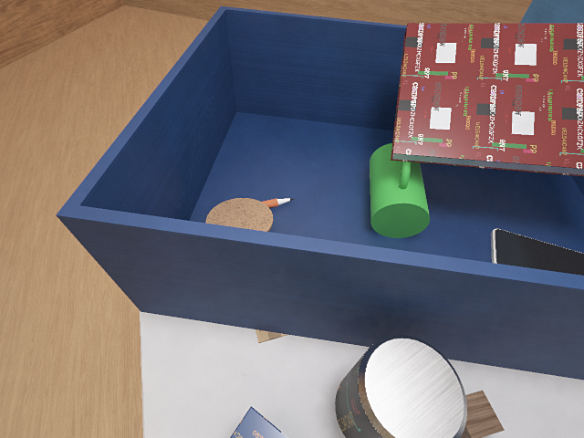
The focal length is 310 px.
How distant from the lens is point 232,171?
0.48 meters

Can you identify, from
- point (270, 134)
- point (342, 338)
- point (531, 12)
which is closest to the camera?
point (342, 338)

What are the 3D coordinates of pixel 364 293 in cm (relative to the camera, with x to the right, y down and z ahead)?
(5.5, 5.7, 23.5)

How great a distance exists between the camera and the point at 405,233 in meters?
0.41

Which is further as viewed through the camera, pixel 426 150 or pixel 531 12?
pixel 531 12

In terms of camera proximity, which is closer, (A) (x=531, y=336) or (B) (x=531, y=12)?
(A) (x=531, y=336)

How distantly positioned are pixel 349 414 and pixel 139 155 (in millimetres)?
281

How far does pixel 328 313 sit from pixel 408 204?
6.67 inches

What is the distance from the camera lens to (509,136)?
12.85 inches

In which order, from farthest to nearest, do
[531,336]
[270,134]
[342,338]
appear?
[270,134]
[342,338]
[531,336]

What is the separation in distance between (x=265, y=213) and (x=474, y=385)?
0.30 metres

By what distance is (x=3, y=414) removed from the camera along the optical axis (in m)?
1.02

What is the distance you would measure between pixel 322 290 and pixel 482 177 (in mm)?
401

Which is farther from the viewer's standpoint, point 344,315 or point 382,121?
point 382,121

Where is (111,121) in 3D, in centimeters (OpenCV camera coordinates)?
(-117.2, -63.2, 201.4)

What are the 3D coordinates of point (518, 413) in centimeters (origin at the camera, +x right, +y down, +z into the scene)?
(22.0, 18.9, 30.0)

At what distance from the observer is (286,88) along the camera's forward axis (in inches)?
20.83

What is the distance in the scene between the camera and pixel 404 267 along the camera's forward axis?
7.88 inches

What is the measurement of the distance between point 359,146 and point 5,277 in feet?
5.22

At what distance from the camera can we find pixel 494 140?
32.8cm

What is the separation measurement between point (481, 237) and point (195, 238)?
38.9 centimetres

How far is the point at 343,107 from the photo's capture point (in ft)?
1.78

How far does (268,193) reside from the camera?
45.5 cm
